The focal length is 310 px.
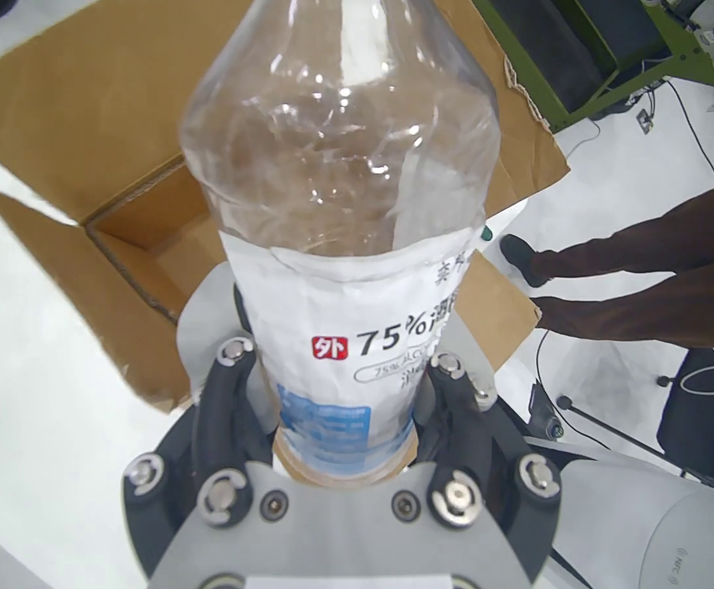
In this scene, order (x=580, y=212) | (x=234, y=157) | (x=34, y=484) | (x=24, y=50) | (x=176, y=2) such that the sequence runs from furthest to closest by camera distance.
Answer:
(x=580, y=212) → (x=34, y=484) → (x=176, y=2) → (x=24, y=50) → (x=234, y=157)

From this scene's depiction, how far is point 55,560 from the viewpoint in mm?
359

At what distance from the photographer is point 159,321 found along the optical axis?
0.815 ft

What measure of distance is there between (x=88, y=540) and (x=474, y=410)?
57.6cm

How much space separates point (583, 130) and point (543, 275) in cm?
89.9

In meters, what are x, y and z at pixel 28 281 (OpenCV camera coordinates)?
(-0.422, -0.017, 0.355)

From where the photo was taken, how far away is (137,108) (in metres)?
0.210

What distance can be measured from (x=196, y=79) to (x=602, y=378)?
6.418 ft

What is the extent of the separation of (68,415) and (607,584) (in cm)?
72.3

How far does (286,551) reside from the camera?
0.050 meters

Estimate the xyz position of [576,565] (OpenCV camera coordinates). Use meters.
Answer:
(0.310, 0.383, 0.418)

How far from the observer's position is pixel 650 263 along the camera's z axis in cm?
85.0

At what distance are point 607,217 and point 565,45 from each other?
0.921m

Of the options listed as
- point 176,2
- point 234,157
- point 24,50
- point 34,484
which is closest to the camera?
point 234,157

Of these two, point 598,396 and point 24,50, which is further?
point 598,396

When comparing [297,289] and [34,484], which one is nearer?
[297,289]

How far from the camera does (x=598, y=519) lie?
0.424 metres

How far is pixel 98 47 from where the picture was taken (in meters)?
0.169

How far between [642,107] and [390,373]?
8.490 feet

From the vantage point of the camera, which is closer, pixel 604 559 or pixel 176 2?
pixel 176 2

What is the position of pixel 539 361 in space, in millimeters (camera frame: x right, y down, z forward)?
(831, 305, 1428)

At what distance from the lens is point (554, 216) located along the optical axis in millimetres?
1437

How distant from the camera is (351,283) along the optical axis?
59 mm
